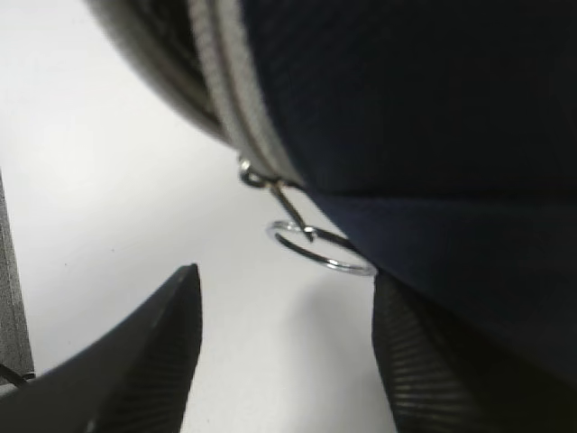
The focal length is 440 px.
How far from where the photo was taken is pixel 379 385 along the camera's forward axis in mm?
167

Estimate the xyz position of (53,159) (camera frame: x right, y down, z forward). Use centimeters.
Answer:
(-13.8, -2.4, 26.0)

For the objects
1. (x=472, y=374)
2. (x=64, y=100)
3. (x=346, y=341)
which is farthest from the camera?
(x=64, y=100)

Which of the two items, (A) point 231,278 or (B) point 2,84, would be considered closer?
(A) point 231,278

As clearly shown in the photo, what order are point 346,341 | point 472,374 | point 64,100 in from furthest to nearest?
point 64,100
point 346,341
point 472,374

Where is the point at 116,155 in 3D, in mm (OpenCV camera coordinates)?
(-98, -25, 250)

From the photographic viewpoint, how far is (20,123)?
0.925ft

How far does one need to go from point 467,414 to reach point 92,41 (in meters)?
0.318

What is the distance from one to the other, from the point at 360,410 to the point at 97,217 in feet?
0.525

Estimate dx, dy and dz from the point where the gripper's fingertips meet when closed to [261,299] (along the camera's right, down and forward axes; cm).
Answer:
(-1.2, 1.8, 7.3)

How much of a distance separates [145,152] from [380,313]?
0.585 feet

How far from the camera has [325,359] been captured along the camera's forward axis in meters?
0.176

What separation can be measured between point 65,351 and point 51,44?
21.8 cm

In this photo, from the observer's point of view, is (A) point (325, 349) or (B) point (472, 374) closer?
(B) point (472, 374)

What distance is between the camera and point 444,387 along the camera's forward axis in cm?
7.2

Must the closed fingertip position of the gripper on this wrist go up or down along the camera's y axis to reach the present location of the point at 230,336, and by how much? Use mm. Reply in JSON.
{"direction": "down", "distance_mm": 34}

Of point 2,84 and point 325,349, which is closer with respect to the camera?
point 325,349

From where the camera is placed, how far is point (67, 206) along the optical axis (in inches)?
9.54

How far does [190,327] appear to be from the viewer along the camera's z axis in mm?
105

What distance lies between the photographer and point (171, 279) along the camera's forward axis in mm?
104

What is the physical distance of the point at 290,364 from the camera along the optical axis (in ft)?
0.588

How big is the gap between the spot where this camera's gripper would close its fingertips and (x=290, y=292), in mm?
72

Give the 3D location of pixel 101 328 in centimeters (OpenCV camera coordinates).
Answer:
(-8.6, 5.9, 20.3)

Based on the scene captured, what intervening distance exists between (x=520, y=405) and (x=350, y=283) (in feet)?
0.415

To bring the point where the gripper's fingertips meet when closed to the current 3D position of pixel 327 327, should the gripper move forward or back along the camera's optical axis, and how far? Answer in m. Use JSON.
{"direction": "forward", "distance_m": 0.060}

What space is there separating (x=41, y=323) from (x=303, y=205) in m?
0.136

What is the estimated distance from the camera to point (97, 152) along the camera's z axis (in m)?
0.254
